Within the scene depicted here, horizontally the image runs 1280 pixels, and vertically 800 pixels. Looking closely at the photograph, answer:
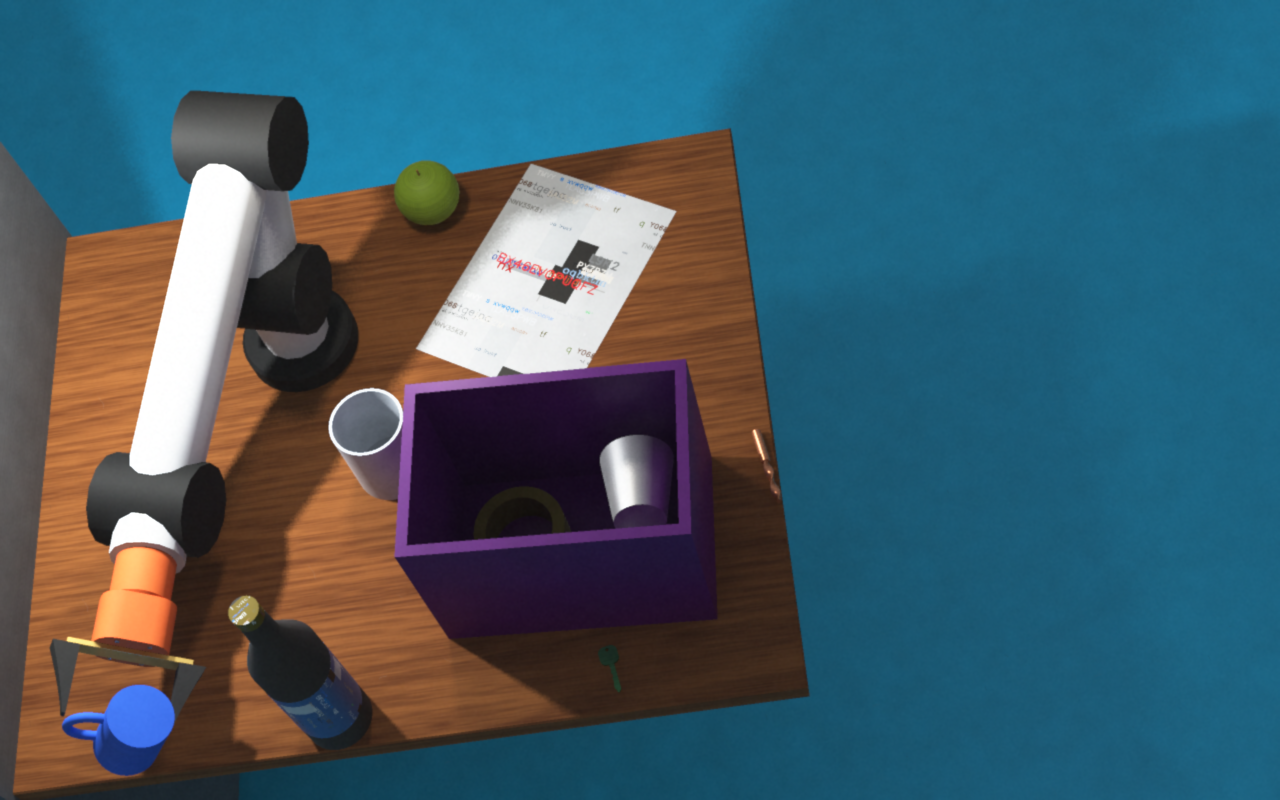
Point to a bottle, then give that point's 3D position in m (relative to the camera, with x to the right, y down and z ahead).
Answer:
[302,676], at (-0.335, 0.275, 1.768)

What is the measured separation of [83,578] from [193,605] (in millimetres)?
147

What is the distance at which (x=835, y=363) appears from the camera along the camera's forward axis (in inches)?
113.07

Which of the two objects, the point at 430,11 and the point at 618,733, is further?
the point at 430,11

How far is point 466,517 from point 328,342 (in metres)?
0.292

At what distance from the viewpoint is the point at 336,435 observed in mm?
2014

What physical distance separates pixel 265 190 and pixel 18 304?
1.335ft

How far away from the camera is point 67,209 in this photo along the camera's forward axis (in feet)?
10.781

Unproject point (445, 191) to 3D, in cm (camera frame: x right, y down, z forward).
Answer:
(-24.1, -25.9, 220.8)

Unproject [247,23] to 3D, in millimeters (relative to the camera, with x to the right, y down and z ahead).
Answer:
(-760, -729, 3447)

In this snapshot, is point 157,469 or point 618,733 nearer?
point 157,469

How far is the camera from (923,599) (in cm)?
265.1

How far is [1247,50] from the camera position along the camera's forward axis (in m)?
3.047

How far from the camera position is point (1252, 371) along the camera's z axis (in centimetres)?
275.0

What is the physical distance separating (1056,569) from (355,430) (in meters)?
1.131

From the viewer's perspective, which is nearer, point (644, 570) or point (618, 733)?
point (644, 570)

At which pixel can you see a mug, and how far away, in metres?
(127, 729), 1.798 metres

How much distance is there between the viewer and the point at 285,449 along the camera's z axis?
212.8 cm

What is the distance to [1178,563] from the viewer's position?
103.00 inches
